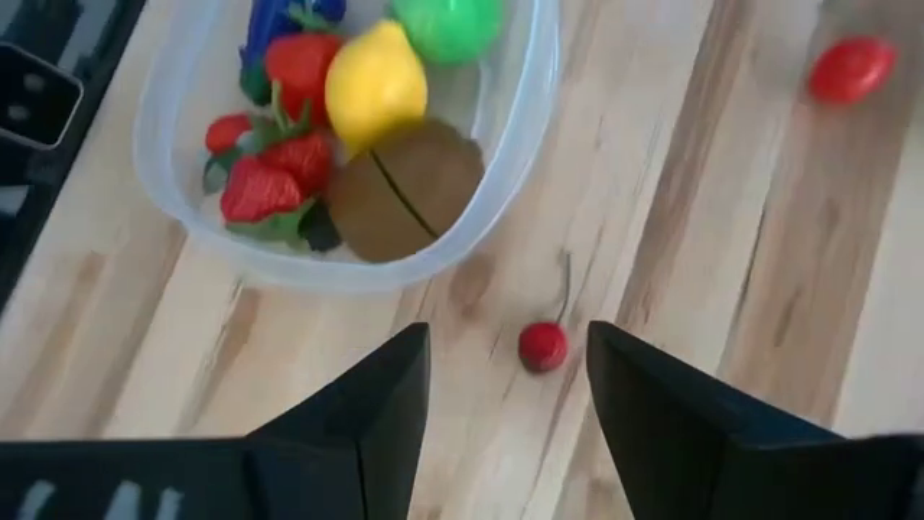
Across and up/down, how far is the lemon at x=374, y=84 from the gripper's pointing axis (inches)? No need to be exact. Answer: left 2 and up 2
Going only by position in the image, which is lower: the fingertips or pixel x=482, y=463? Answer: pixel x=482, y=463
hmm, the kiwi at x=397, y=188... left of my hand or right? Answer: left
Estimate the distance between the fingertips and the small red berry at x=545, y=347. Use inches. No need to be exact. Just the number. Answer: 3
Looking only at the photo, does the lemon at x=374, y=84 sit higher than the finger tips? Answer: yes
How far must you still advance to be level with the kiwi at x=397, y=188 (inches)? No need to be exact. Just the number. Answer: 3
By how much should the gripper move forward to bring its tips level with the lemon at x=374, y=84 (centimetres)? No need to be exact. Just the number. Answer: 11
